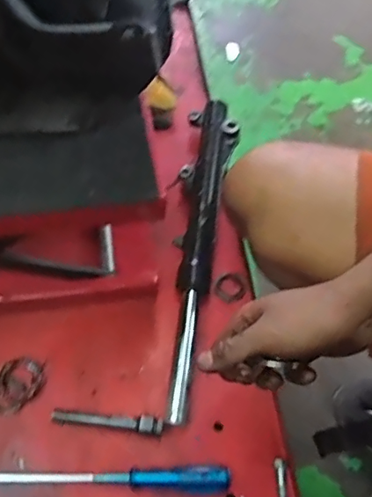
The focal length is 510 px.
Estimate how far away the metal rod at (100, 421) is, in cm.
57.0
